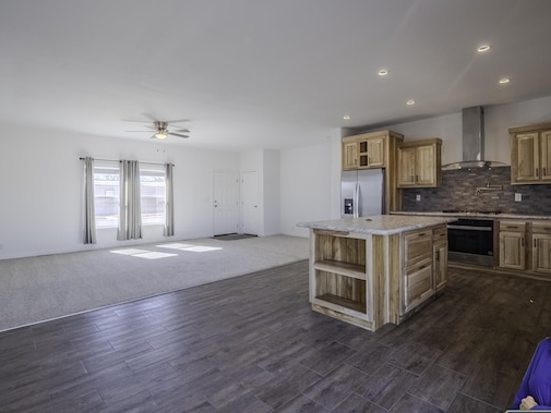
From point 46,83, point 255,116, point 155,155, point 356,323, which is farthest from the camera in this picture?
point 155,155

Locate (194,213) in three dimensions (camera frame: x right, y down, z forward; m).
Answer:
(-2.39, 0.17, 8.98)

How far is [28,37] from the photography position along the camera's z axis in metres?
2.73

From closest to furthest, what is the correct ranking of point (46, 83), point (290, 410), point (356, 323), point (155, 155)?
1. point (290, 410)
2. point (356, 323)
3. point (46, 83)
4. point (155, 155)

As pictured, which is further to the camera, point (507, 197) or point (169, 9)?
point (507, 197)

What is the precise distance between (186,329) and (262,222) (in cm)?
647

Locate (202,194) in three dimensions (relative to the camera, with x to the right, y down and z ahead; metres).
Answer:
(-2.21, -0.38, 9.14)

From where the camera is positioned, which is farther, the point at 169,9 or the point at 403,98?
the point at 403,98

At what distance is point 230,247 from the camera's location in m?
7.30

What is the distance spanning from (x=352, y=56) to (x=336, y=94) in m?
1.21

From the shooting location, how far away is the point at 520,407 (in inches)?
37.9

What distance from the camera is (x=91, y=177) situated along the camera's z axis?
6993mm

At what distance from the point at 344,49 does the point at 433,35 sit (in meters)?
0.81

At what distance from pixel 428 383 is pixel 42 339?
316cm

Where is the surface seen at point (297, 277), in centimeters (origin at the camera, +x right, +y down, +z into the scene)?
(33, 106, 465)

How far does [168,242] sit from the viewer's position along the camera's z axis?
8.23 meters

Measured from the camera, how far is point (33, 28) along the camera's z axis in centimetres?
258

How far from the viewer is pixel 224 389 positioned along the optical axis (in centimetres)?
203

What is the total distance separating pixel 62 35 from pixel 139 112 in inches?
99.3

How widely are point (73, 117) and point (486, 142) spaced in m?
7.34

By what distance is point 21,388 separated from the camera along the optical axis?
81.1 inches

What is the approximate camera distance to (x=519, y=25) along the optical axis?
2631 mm

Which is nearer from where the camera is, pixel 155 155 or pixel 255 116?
pixel 255 116
